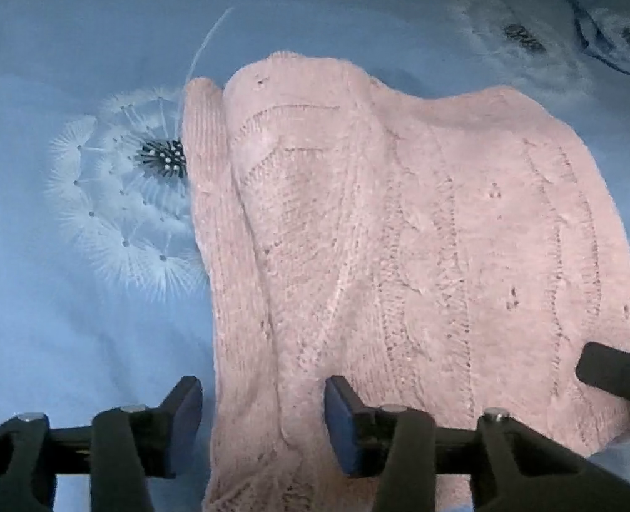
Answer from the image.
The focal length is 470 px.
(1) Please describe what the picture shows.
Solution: A pink cable-knit garment lies on blue fabric printed with white dandelions, with black gripper parts visible along the lower edge and at the right.
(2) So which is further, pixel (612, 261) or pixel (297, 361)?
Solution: pixel (612, 261)
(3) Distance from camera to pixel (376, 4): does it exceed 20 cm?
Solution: Yes
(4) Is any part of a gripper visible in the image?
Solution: Yes, it is.
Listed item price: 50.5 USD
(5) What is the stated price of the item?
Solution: The stated price is 50.5 USD.
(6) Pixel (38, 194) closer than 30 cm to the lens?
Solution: Yes
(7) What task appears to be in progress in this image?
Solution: Handling or folding a knitted garment.
